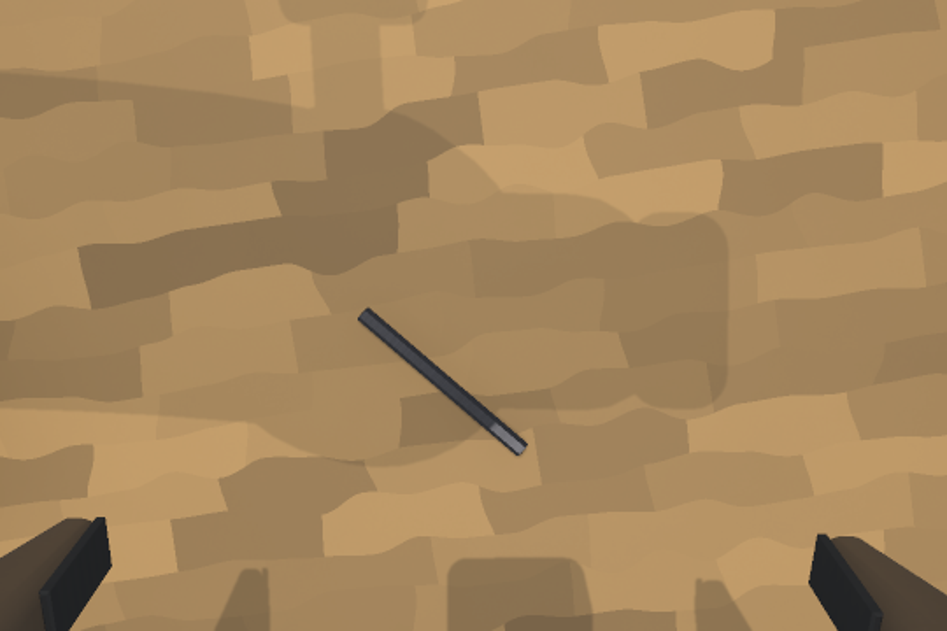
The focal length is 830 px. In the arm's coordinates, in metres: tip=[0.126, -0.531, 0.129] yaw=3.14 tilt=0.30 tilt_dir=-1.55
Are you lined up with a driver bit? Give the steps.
Driver bit: at (442, 381)
Spot straight below the gripper: (461, 443)
Error right in the image ≈ -0.004 m
Error up in the image ≈ 0.015 m
Image right, in the arm's axes = (cos(yaw), sin(yaw)) = (cos(3.14), sin(3.14)) = (-1.000, 0.002)
Image up, in the arm's axes = (-sin(yaw), cos(yaw)) = (-0.002, -1.000)
Move = error right * image right + error up * image up = -0.004 * (-1.000, 0.002) + 0.015 * (-0.002, -1.000) = (0.004, -0.015) m
New position = tip + move = (0.126, -0.531) + (0.004, -0.015) = (0.130, -0.546) m
Length of the move = sqrt(0.004^2 + (-0.015)^2) = 0.016 m
Lined up (within 0.02 m)? 0.016 < 0.02, so yes
